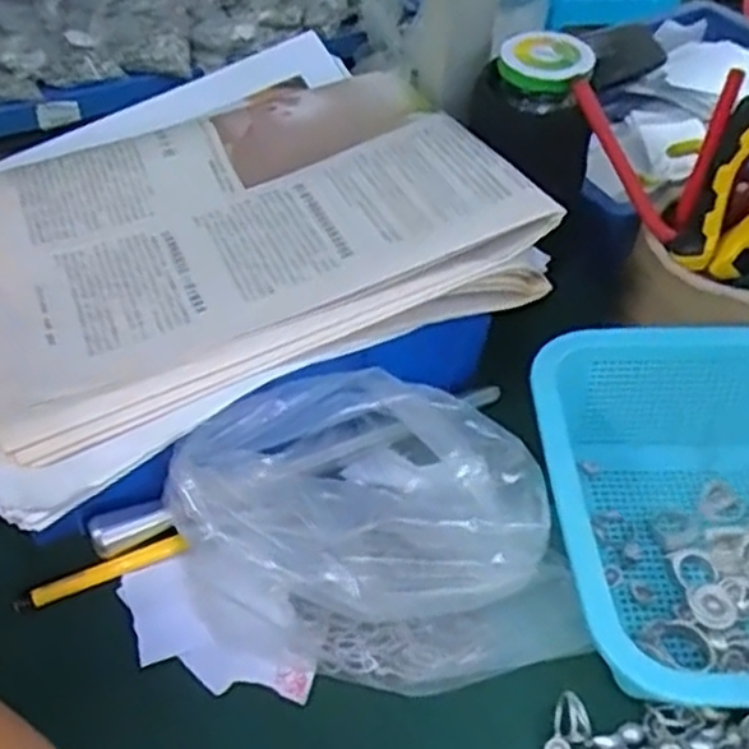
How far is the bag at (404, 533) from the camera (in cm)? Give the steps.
Edges: (177, 527), (554, 527)
Actual span: about 18.1 cm
Span in pixels = 554 - 177 = 377 px
Focal length: about 890 px
Depth = focal length * actual span / span in pixels = 890 * 18.1 / 377 = 42.7 cm
